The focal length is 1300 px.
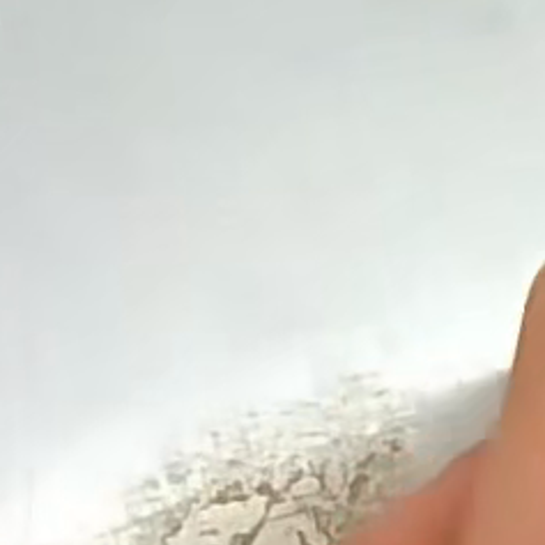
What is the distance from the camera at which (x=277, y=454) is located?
0.20 m

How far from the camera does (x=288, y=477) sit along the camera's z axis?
0.641 ft

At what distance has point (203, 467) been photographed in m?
0.20

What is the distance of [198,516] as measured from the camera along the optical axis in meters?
0.20
